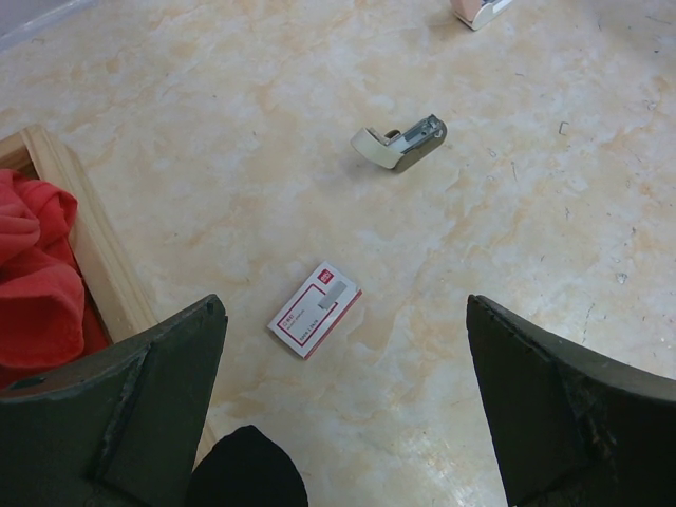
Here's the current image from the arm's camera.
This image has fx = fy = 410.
How far away does the surface at <633, 41> sit from the point where this was shot? [centimeters] Answer: 39.3 centimeters
the surface at <52, 385> or the surface at <477, 405> nearer to camera Answer: the surface at <52, 385>
Is the gap between the camera and the surface at <387, 149> smaller than 70 centimeters? Answer yes or no. Answer: yes
Tell me the distance from the camera to the surface at <398, 477>. [centimeters] Answer: 28.8 centimeters
Between the surface at <557, 450> and the surface at <398, 477>, how far is it? [centimeters] Answer: 23.5 centimeters
Where along the depth axis is the surface at <298, 198>, counting from the camera? [centimeters] Answer: 35.9 centimeters
How much is the distance from the surface at <52, 385> to the surface at <633, 41>? [centimeters] Answer: 51.4 centimeters
Not the pixel distance, the real one: how far is the surface at <387, 149> from the surface at <477, 405>? [centimeters] Answer: 20.0 centimeters
